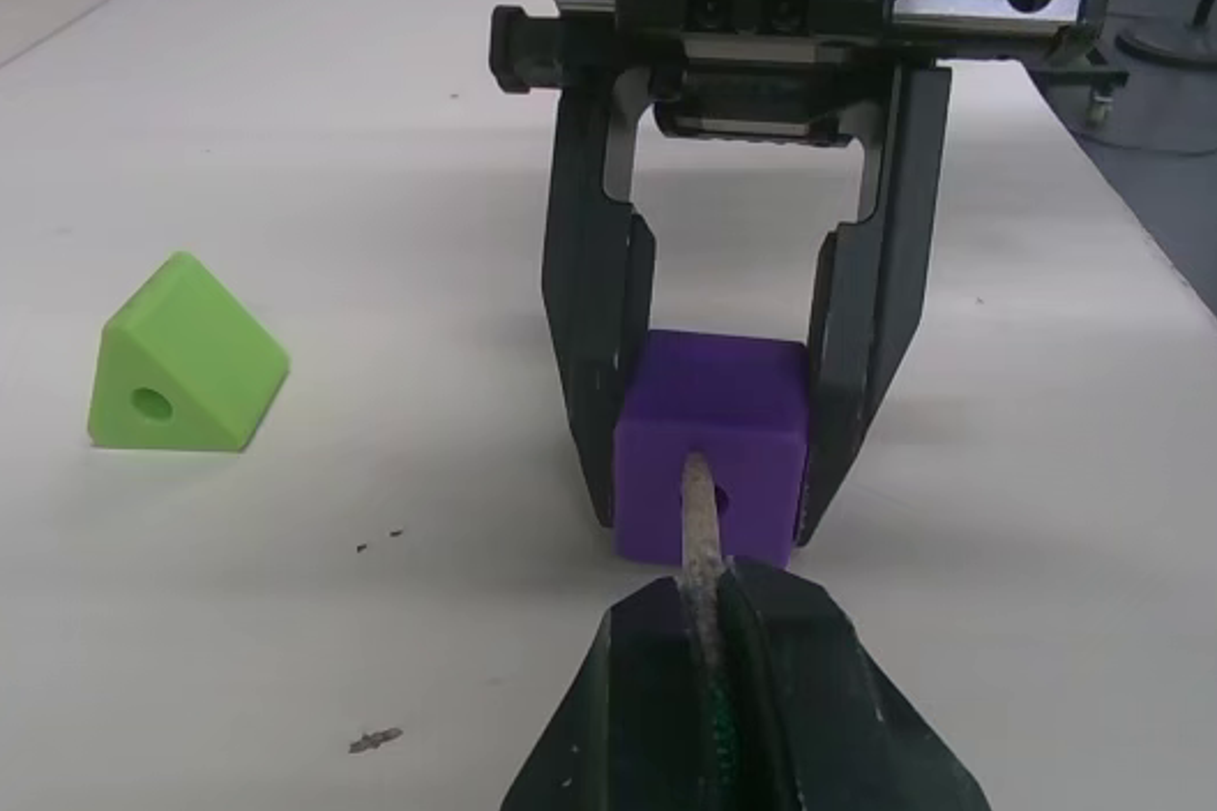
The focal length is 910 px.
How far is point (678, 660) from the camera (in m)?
0.077
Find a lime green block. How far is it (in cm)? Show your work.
Position in the image: (190, 358)
Edge pixels: (115, 448), (245, 311)
Size in the image = √((245 - 115)² + (448 - 311)²) = 189 px
True size ≈ 3.7 cm
Distance = focal length × true size / size in the image = 910 × 3.7 / 189 = 17.8 cm
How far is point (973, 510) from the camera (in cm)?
15.9
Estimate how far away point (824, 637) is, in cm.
7.7
